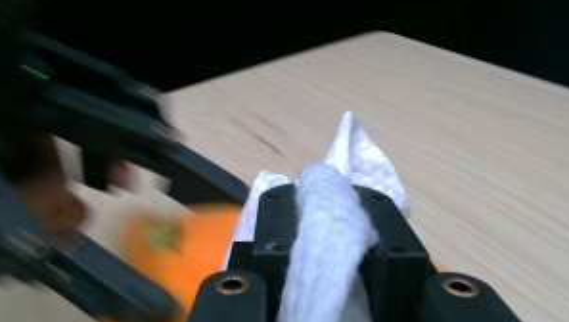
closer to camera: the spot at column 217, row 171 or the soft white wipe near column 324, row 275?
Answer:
soft white wipe near column 324, row 275
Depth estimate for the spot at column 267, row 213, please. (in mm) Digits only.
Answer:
89
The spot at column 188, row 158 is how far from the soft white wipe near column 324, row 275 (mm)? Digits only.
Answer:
99
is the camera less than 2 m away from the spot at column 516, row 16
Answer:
yes
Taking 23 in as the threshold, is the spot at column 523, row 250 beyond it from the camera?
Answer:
no
